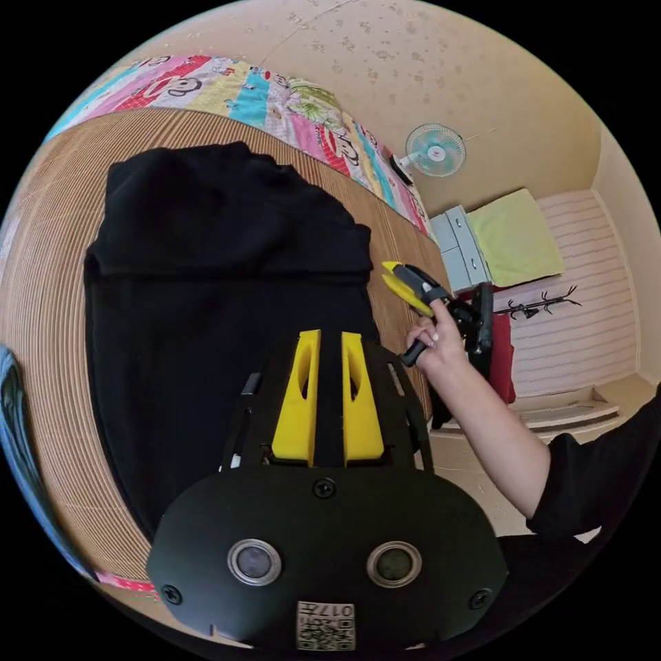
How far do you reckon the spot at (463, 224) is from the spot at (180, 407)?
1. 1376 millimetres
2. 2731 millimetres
2
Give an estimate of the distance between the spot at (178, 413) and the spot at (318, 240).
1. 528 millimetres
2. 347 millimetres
2
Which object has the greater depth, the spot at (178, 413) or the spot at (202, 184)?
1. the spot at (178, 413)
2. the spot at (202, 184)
2
